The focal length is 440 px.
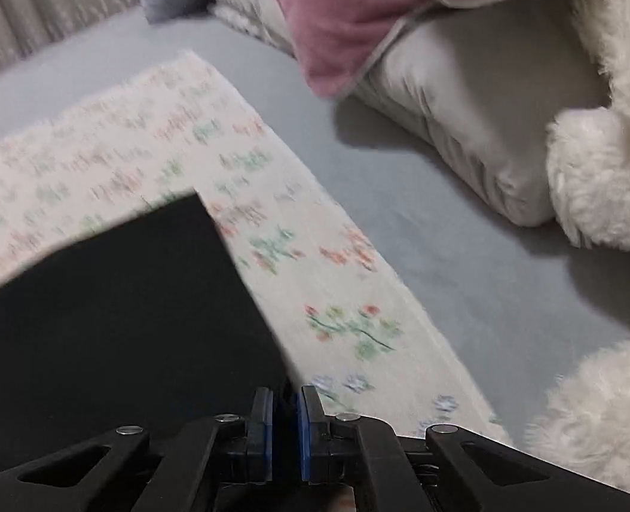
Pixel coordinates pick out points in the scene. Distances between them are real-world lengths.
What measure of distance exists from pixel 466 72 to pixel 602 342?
0.532 ft

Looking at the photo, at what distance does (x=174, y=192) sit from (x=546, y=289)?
0.917 feet

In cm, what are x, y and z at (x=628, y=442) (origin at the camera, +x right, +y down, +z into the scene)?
(12.0, 6.7, 13.0)

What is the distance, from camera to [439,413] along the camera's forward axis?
0.612 feet

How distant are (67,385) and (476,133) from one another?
273 millimetres

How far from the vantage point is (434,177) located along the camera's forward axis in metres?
0.306

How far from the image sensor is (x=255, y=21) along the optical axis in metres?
0.571

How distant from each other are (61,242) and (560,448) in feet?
1.218

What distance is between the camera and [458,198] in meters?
0.287

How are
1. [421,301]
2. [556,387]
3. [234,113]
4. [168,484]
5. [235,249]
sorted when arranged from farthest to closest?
[234,113]
[235,249]
[421,301]
[556,387]
[168,484]

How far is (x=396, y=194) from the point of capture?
0.989 ft

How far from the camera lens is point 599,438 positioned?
137 mm

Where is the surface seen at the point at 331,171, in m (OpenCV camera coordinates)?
(0.012, -0.062, 0.332)

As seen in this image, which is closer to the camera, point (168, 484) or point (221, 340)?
point (168, 484)

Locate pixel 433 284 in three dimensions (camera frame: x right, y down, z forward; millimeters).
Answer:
(65, 15, 241)

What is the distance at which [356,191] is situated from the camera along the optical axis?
0.312m

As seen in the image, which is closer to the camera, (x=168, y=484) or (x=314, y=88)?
(x=168, y=484)

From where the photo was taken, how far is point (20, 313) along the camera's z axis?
0.922ft

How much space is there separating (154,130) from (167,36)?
1.398 feet

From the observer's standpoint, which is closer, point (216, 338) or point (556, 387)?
point (556, 387)

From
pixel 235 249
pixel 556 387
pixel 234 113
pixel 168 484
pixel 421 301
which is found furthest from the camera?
pixel 234 113

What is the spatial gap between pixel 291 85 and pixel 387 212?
0.237m

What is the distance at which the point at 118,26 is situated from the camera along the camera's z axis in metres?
0.988
